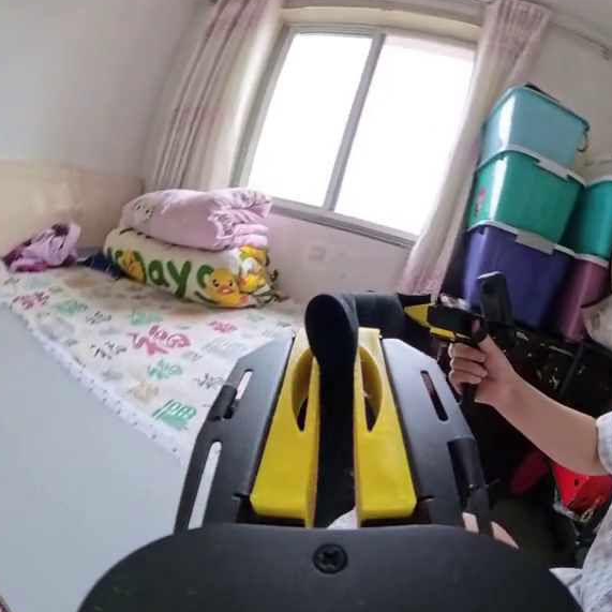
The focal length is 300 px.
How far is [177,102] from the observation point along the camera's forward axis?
2.314 m

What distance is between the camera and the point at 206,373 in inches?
43.71

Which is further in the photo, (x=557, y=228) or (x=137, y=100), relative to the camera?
(x=137, y=100)

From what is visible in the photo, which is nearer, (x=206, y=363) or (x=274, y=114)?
(x=206, y=363)

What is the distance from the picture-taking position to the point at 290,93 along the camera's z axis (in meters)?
2.446

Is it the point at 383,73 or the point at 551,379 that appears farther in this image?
the point at 383,73

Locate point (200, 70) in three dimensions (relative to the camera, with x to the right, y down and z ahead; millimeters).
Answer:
(-1010, -2158, 2209)

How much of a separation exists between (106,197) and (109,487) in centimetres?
272.8

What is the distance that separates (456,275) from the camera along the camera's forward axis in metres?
1.717

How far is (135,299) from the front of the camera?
1662mm

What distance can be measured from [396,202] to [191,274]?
1.603m

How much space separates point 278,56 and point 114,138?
172.9 centimetres

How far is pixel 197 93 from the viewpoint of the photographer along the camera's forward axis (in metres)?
2.253

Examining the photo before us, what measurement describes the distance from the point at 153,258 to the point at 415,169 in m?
1.991

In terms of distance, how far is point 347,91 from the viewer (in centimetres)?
224.7

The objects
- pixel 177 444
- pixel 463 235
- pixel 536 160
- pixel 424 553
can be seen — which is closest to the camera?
pixel 424 553

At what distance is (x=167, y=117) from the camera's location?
2.393 m

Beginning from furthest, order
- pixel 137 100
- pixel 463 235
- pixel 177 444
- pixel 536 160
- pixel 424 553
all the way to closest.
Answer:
1. pixel 137 100
2. pixel 463 235
3. pixel 536 160
4. pixel 177 444
5. pixel 424 553

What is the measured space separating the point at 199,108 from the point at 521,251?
8.848ft

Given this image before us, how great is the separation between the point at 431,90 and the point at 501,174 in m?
1.298

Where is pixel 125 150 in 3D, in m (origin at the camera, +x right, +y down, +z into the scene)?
(-1.792, -1.527, 2.473)

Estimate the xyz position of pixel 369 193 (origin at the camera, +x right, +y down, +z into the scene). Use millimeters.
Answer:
(499, -919, 2321)

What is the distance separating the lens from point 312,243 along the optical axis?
2.301 m
